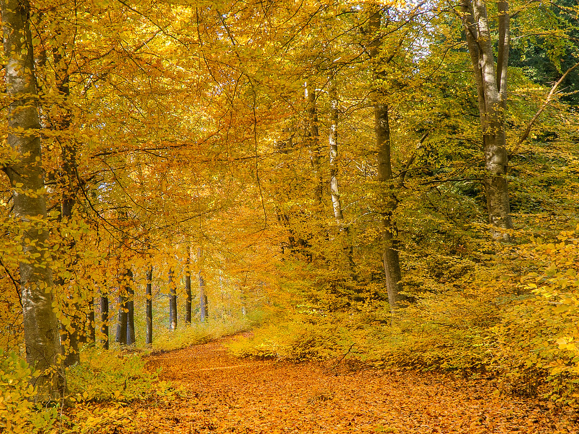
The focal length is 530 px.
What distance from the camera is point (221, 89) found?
340 inches

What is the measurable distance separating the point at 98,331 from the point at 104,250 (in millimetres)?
1425

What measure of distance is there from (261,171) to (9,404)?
8868 mm

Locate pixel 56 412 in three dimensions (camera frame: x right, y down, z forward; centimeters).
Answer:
(-242, 204, 548)

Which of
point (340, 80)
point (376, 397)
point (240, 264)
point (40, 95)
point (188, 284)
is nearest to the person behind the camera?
point (40, 95)

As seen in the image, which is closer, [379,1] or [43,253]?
[43,253]

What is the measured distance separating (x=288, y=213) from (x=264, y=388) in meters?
6.22

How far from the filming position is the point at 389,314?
39.2 ft

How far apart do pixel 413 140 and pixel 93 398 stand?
31.6 feet

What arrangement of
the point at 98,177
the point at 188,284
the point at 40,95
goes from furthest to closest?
1. the point at 188,284
2. the point at 98,177
3. the point at 40,95

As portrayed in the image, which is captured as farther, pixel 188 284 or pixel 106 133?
pixel 188 284

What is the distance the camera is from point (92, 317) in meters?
13.6

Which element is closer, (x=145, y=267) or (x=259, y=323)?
(x=145, y=267)

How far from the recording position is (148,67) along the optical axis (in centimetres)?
1006

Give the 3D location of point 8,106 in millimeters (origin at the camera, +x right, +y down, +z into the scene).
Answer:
(-3506, -1365, 6807)

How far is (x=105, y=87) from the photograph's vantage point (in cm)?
997

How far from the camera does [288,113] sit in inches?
416

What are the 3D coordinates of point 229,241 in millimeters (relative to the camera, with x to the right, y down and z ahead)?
(-1801, 748, 16104)

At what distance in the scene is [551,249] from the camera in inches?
153

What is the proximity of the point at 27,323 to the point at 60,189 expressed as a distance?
2.92 meters

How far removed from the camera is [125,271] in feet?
32.4

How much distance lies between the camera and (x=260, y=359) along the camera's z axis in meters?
14.9

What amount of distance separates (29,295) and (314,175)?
992cm
